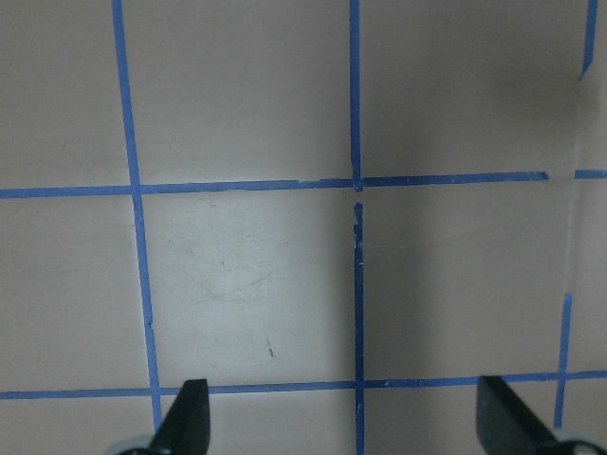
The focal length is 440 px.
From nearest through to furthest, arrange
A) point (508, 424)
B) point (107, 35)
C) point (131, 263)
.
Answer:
point (508, 424) < point (107, 35) < point (131, 263)

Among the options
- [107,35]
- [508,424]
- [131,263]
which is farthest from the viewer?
[131,263]

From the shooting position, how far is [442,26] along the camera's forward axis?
1.464ft

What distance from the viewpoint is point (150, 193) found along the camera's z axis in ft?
1.560

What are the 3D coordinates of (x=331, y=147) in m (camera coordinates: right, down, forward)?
(0.027, -0.087, 0.468)

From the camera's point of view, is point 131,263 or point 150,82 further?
point 131,263

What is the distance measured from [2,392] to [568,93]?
0.719 meters

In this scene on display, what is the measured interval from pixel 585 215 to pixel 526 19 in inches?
8.62

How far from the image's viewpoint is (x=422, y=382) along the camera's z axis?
51.9 centimetres

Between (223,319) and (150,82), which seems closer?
(150,82)

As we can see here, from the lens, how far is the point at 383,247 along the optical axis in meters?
0.489

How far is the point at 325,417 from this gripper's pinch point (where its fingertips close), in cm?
40.3

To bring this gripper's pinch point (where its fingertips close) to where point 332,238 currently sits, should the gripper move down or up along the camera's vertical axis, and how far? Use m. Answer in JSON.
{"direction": "up", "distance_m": 0.047}

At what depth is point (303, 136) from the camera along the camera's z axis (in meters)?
0.466

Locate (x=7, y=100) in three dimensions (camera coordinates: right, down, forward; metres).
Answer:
(-0.311, -0.134, 0.456)

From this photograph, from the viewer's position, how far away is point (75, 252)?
48.6 cm

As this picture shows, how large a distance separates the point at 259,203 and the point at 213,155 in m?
0.070

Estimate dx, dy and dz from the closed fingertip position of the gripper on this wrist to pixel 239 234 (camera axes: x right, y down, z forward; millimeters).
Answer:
(-86, -52, 324)

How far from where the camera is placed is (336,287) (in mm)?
497

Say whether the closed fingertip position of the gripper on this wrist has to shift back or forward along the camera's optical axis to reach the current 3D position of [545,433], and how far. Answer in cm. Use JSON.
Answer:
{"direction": "back", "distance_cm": 4.9}

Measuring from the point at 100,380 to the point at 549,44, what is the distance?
0.617m

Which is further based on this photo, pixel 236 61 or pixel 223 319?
pixel 223 319

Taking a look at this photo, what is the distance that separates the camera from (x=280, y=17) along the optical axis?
0.444 meters

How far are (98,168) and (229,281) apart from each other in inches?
7.32

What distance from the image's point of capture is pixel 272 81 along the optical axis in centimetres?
45.5

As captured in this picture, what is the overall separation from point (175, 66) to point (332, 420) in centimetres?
43.6

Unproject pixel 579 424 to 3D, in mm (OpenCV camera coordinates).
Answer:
(333, 237, 531)
